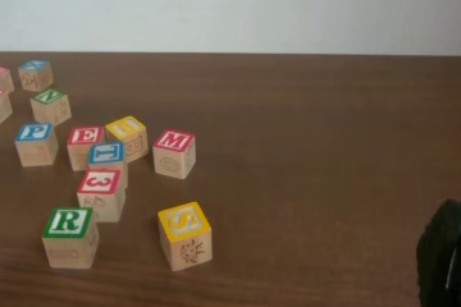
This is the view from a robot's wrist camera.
**Question:** What width must the gripper clear to close on the yellow block seen at (185, 223)?
Options: 1.2 cm | 2.9 cm | 1.8 cm | 4.6 cm
**Answer:** 2.9 cm

